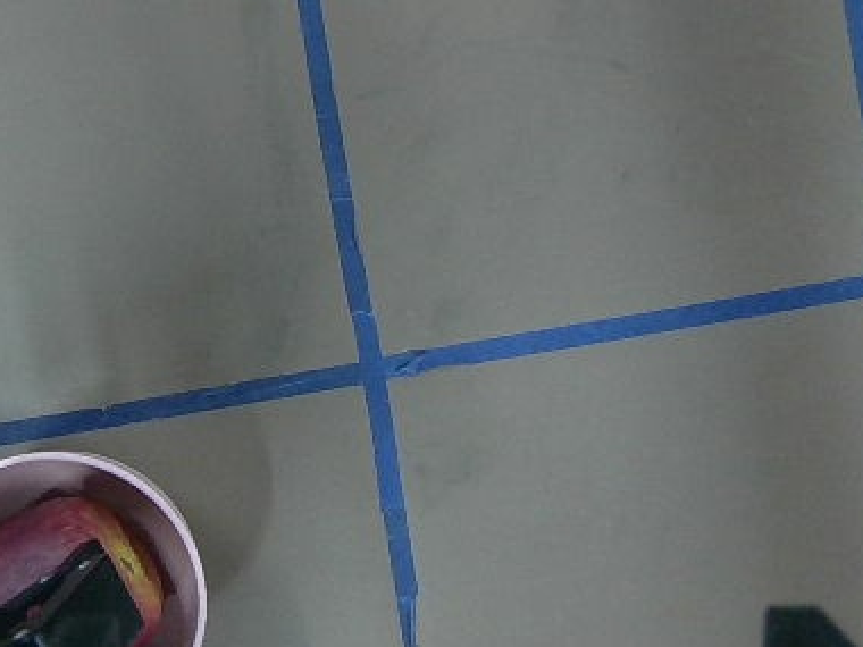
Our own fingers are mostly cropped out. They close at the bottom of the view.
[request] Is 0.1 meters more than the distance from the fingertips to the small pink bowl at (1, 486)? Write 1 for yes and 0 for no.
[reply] 0
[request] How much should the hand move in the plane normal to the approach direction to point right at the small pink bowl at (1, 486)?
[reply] 0.156 meters left; 0.061 meters down
